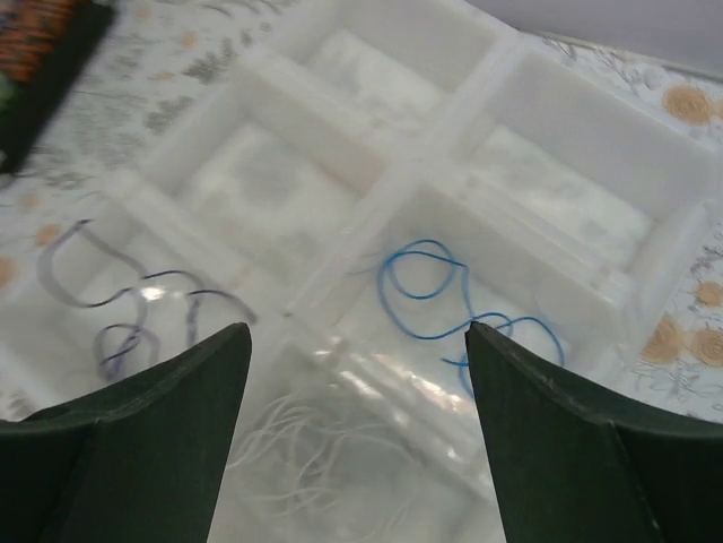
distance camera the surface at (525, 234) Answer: 25.3cm from the camera.
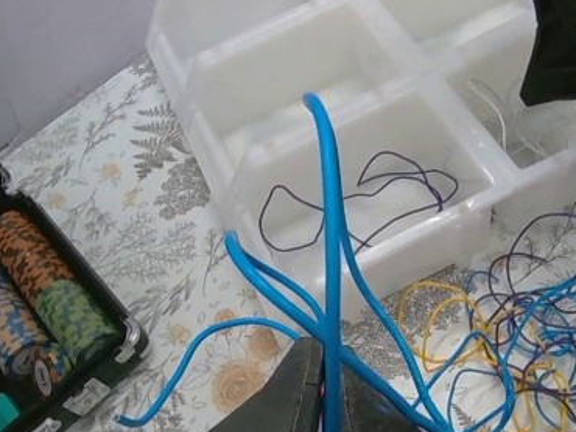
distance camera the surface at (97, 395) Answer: 44.1cm from the camera.
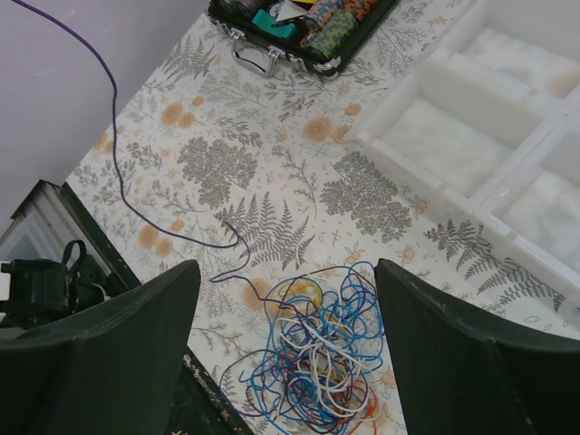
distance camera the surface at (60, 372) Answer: 6.0cm from the camera.
